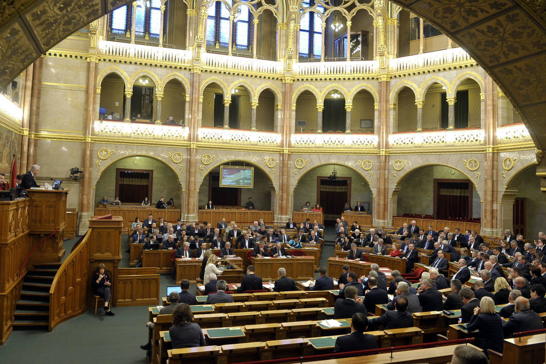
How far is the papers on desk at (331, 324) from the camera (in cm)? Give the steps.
Opposite edges: (319, 324), (341, 323)
True span ≈ 34.7 cm
Span in the image = √((341 − 319)² + (324 − 323)²) = 22 px
Focal length ≈ 420 px
Distance = focal length × true span / span in the image = 420 × 34.7 / 22 = 662.5 cm
